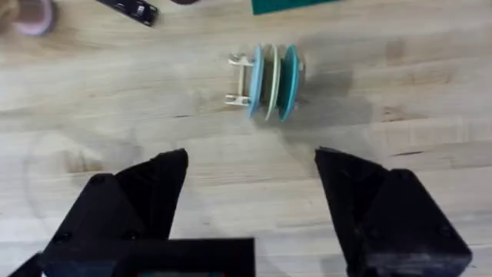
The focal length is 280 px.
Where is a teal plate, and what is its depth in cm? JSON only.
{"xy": [289, 74], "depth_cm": 39.3}
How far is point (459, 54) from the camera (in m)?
0.46
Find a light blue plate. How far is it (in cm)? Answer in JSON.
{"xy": [258, 65], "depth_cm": 38.5}
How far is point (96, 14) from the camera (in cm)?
51.2
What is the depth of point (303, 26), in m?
0.48
